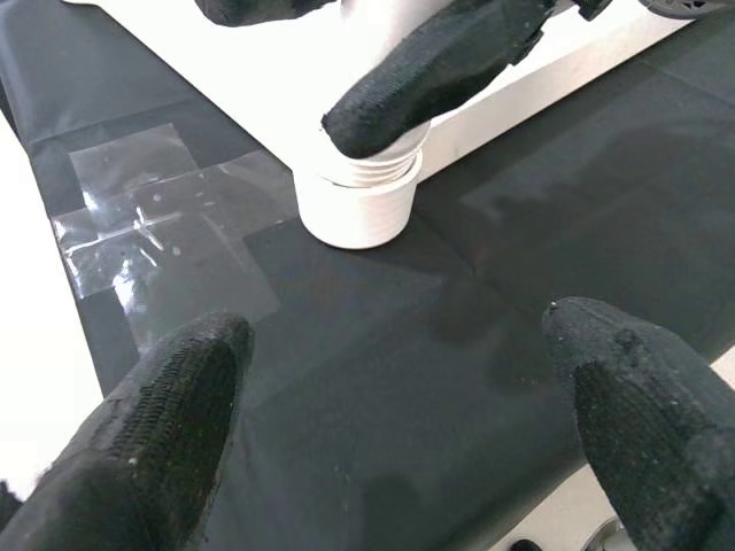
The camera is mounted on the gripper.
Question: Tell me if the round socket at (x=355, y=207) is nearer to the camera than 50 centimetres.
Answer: Yes

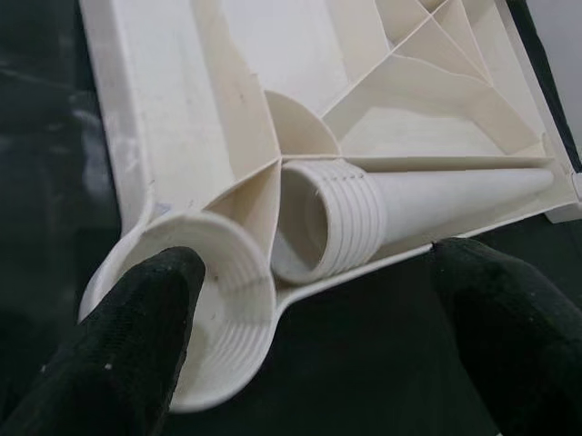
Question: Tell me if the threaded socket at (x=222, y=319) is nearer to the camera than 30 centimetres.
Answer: Yes

